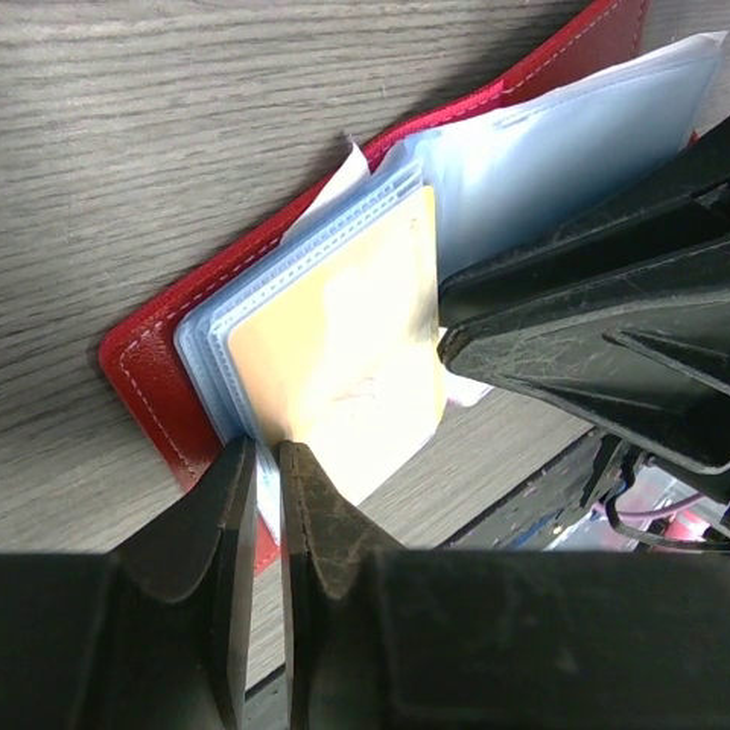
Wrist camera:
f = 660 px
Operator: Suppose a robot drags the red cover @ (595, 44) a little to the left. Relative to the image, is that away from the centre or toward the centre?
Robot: toward the centre
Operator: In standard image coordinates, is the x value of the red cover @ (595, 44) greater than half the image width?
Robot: yes
